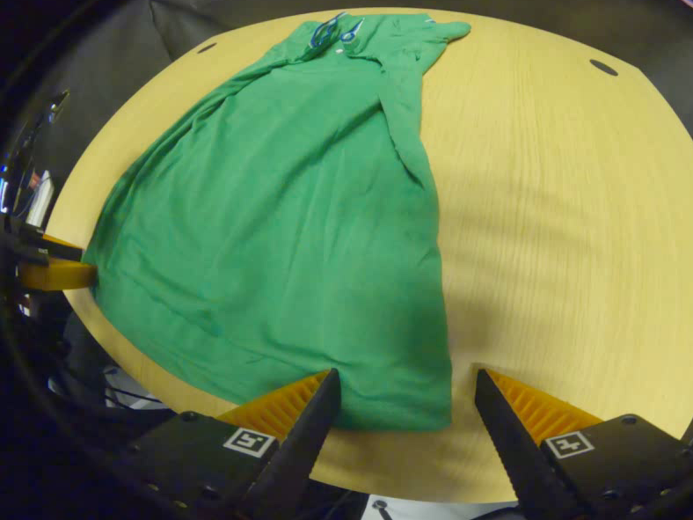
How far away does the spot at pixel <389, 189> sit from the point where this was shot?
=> It's 171 mm away.
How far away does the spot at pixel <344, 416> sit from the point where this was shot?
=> It's 135 mm away.
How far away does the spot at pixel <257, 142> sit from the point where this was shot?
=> It's 206 mm away.
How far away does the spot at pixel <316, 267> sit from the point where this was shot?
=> It's 164 mm away.
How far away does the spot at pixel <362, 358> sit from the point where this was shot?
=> It's 141 mm away.
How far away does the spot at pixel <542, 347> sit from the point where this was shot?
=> It's 122 mm away.
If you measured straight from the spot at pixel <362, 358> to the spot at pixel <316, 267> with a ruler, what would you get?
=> About 64 mm, straight-line.
